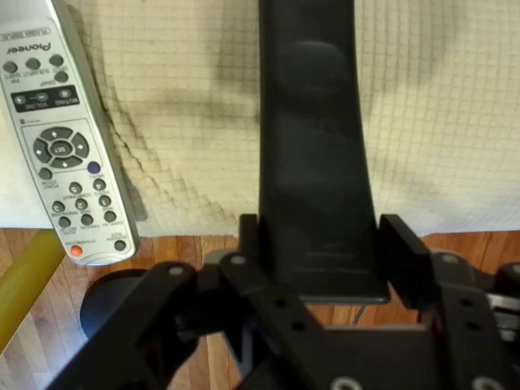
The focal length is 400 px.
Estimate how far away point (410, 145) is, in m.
0.25
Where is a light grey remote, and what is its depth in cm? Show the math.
Location: (49, 88)
Edges: (19, 140), (104, 113)
Span in the image = √((104 - 19)² + (140 - 113)²) = 89 px
Real span ≈ 4.9 cm
Depth = focal length · real span / span in the image = 400 · 4.9 / 89 = 22.0 cm
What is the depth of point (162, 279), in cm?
11.2
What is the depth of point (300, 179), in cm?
16.6
